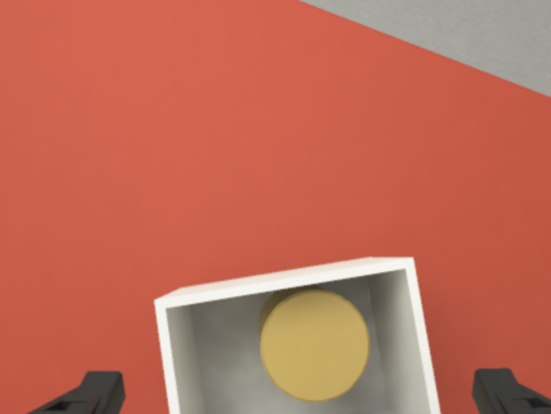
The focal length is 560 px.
- I need the actual distance from the cylinder at [312, 343] to the spot at [436, 3], not the on-screen one. No need to be exact. Write numbers in words.
- one hundred ten centimetres
- Looking at this photo, what's the depth of the spot at [324, 190]? No need to be exact. Write numbers in words.
- twenty-nine centimetres
- Let me know the depth of the spot at [436, 3]. No need to be exact. Write numbers in words.
- one hundred sixteen centimetres
- please estimate depth for the cylinder at [312, 343]
No need to be exact. Write numbers in words.
- twenty-two centimetres
- What's the as-the-crow-flies distance from the spot at [317, 47] to the spot at [493, 48]? No need to be exact. Write numbers in words.
- ninety-nine centimetres
- the depth at the spot at [23, 106]? No need to be exact. Write numbers in words.
- twenty-nine centimetres
- The spot at [317, 47]: less than 20 centimetres from camera? Write 1 for yes and 0 for no.
- 0
